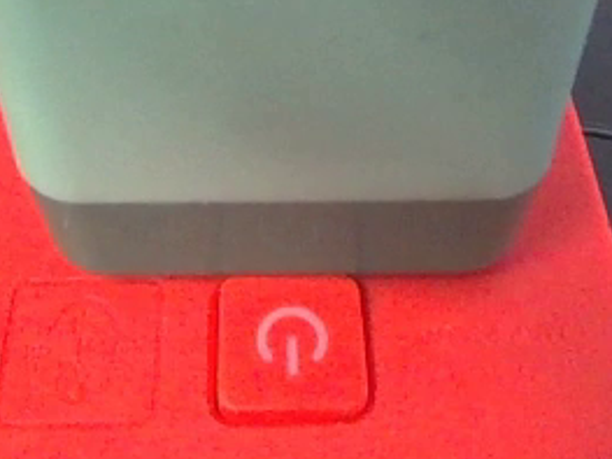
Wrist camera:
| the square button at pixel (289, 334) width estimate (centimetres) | 1 |
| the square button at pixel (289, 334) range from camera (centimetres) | 7 |
